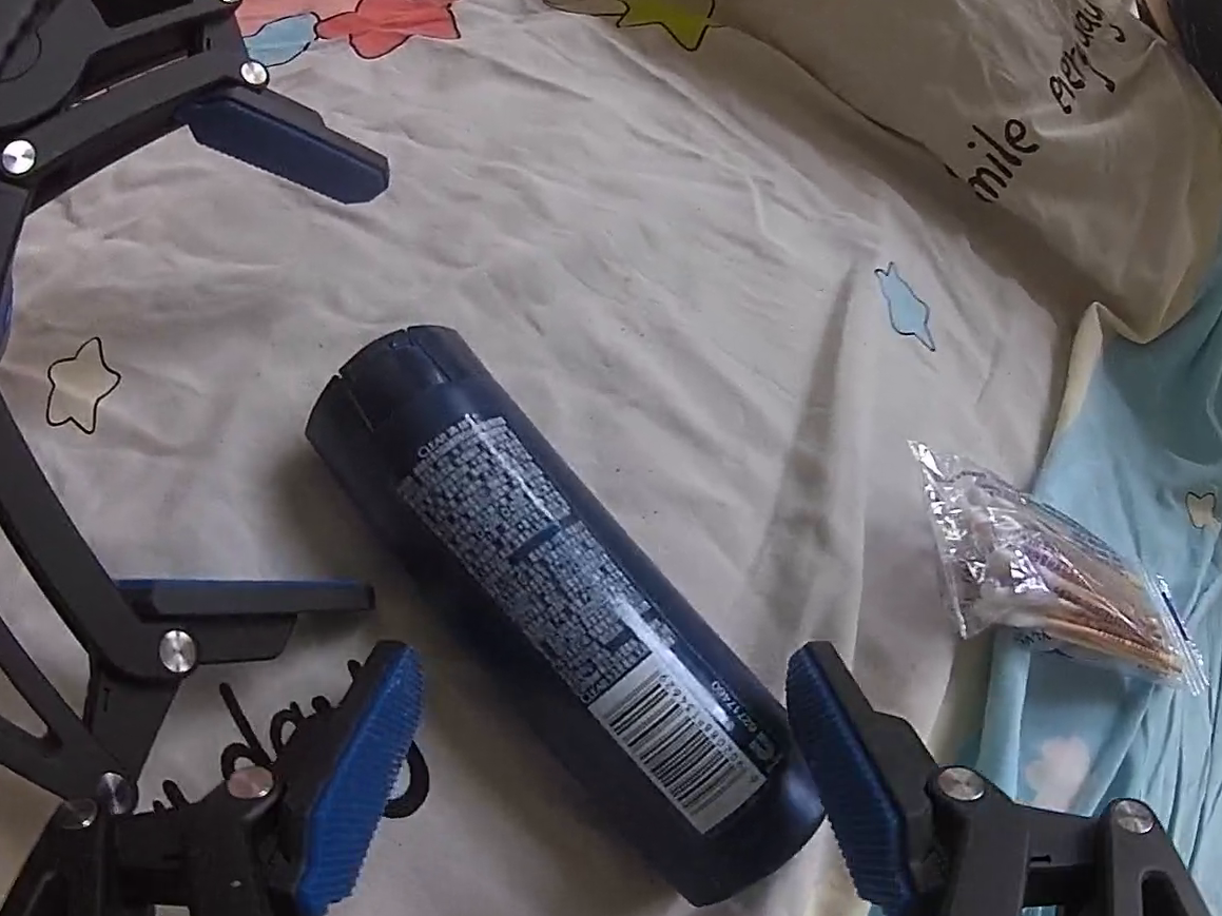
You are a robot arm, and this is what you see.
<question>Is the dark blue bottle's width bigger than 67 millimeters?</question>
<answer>no</answer>
